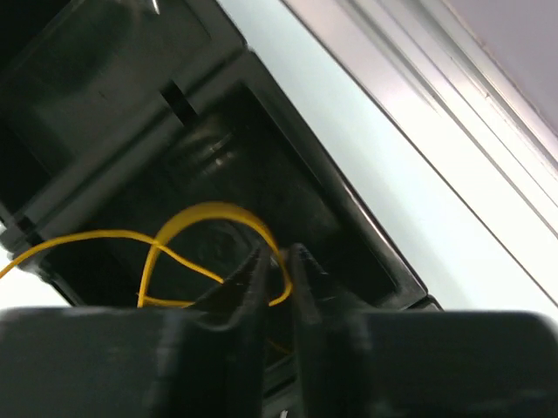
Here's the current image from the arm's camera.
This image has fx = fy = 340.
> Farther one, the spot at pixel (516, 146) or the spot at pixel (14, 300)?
the spot at pixel (14, 300)
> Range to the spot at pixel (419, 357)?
approx. 3.1 cm
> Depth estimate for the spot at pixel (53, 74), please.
approx. 21.2 cm
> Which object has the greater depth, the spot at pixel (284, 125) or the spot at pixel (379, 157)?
the spot at pixel (379, 157)
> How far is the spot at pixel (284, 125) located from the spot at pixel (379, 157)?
approx. 10.2 cm
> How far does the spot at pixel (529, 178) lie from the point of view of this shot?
approx. 21.7 cm
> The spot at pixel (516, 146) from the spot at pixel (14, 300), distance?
approx. 36.6 cm
